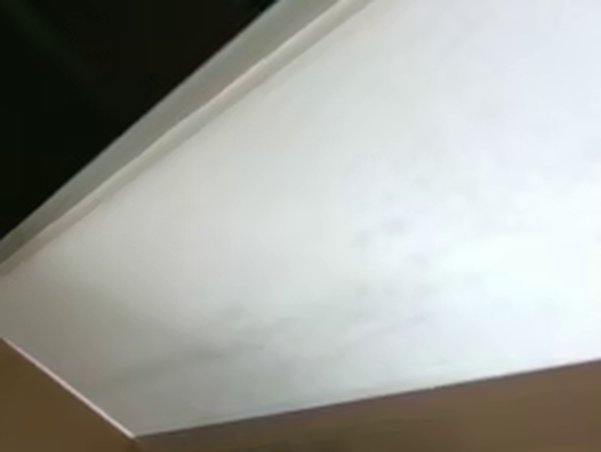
> How long would a straight line from the spot at (536,420) to the spot at (343,140) be (m)?
0.291 metres
> What depth would a depth sensor at the camera report for the spot at (391,54) (m)?
0.561 metres
> Is the spot at (549,156) or is the spot at (8,399) the farther one from the camera?
the spot at (8,399)
